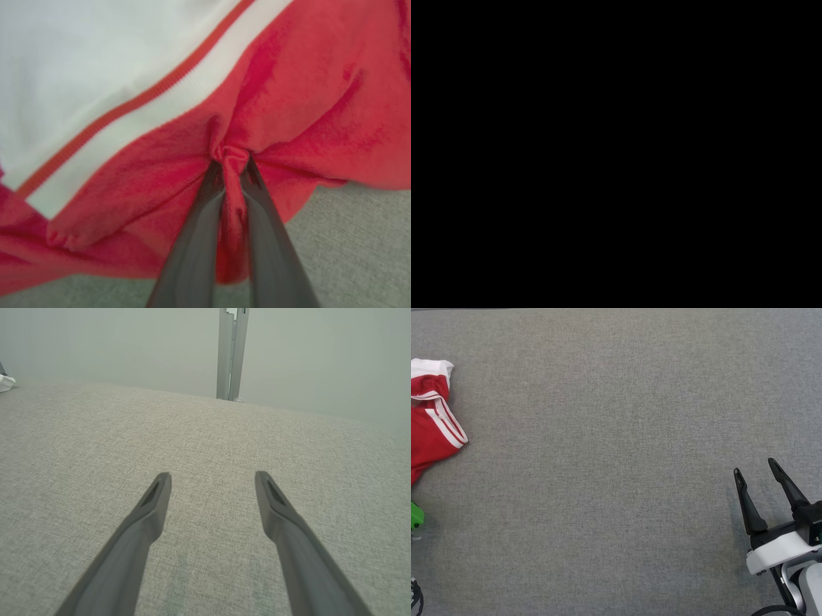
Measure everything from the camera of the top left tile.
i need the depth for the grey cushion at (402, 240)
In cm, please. 9.0 cm.
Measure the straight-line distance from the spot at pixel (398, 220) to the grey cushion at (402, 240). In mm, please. 9 mm.
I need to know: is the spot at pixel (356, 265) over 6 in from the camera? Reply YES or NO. NO.
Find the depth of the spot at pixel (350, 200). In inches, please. 3.7 in.
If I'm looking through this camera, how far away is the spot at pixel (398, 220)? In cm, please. 9.3 cm.
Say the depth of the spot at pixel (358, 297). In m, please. 0.082 m.
